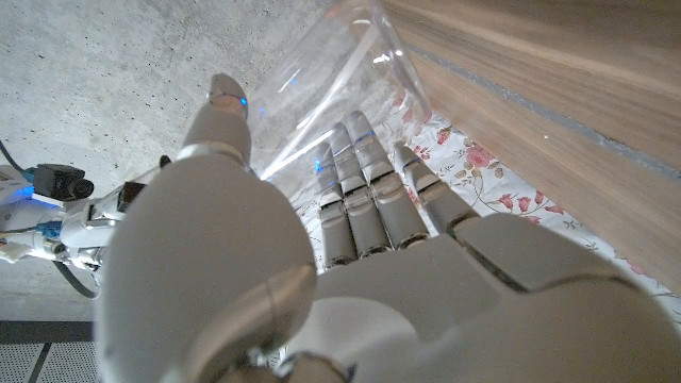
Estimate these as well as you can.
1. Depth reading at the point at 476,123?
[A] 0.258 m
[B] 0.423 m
[B]
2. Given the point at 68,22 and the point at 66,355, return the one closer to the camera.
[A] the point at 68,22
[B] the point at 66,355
[A]
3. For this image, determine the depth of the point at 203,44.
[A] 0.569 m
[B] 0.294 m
[A]
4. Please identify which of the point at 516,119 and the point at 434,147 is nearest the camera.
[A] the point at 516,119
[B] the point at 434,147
[A]
